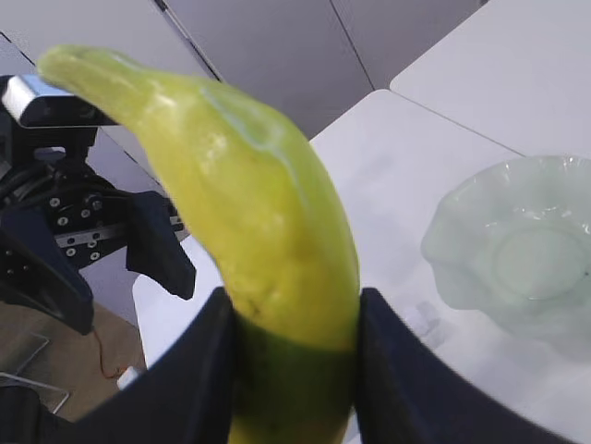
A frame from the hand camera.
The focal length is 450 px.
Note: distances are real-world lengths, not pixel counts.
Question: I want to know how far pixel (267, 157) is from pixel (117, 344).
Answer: Around 207.9 cm.

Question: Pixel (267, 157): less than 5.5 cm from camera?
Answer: No.

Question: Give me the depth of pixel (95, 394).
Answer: Around 181.2 cm.

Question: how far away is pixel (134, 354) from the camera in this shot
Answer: Around 184.2 cm.

